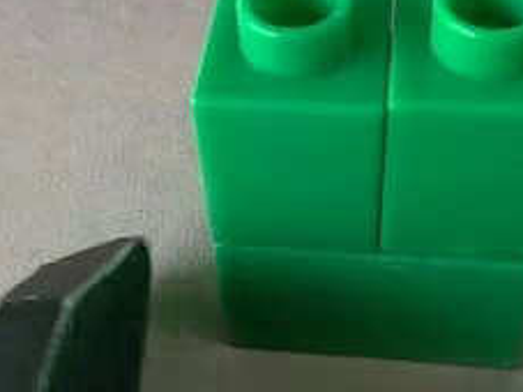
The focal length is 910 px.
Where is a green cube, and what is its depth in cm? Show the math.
Position in the image: (293, 77)
Edges: (206, 50), (388, 60)
Span in the image = √((388 - 206)² + (60 - 50)²) = 182 px
Actual span ≈ 1.7 cm
Distance from the camera = focal length · actual span / span in the image = 910 · 1.7 / 182 = 8.5 cm
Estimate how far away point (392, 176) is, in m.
0.083
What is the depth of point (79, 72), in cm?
13.0
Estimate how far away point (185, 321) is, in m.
0.105
